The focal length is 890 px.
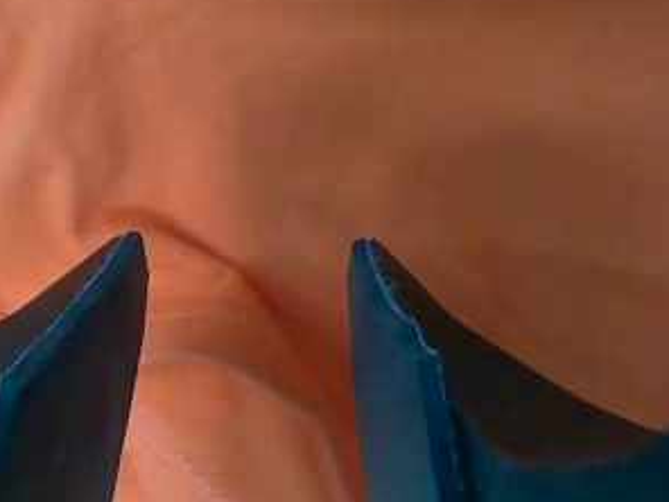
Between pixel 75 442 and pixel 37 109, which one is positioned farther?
pixel 37 109

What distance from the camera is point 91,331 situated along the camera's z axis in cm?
10.6

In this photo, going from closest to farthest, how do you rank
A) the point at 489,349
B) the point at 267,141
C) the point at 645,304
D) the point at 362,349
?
1. the point at 489,349
2. the point at 362,349
3. the point at 645,304
4. the point at 267,141

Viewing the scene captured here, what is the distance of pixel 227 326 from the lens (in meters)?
0.185

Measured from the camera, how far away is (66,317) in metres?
0.103

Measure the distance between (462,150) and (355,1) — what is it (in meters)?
0.034

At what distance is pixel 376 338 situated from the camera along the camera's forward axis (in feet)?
0.373

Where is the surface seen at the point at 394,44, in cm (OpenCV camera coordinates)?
(1.1, -3.8, 16.1)

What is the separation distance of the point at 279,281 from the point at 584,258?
6.2cm

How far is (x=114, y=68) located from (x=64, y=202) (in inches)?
1.26

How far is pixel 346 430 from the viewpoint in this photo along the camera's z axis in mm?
183

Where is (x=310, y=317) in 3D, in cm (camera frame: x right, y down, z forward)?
(-0.5, 1.3, 18.4)

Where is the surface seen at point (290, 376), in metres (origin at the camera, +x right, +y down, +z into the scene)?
(-0.009, 0.025, 0.184)

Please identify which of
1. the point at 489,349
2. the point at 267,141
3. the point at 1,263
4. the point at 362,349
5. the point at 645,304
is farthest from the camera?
the point at 1,263

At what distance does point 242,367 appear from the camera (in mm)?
183

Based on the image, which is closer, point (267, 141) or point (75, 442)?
point (75, 442)

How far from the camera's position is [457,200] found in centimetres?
16.4

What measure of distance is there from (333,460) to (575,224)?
67 millimetres

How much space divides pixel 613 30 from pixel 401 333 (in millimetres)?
73

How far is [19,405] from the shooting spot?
79 millimetres

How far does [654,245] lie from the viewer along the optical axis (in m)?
0.152

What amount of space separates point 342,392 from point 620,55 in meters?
0.085

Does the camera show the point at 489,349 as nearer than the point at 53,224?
Yes
